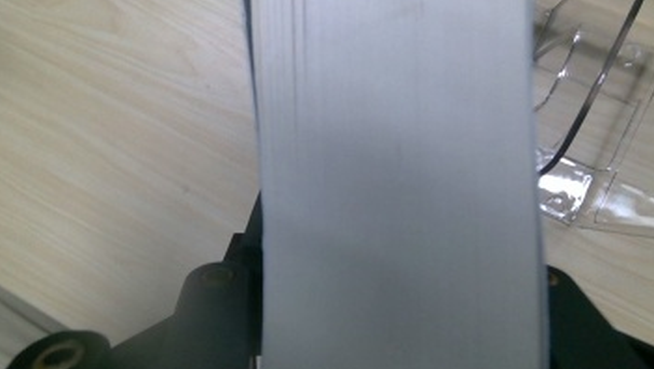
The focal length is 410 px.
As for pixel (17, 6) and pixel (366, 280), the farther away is pixel (17, 6).
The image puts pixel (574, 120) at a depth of 303 mm.
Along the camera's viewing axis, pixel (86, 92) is 334 mm out.
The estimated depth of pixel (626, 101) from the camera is 301 mm.
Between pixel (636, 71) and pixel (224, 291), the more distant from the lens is pixel (636, 71).
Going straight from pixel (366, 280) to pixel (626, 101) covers 327 mm.
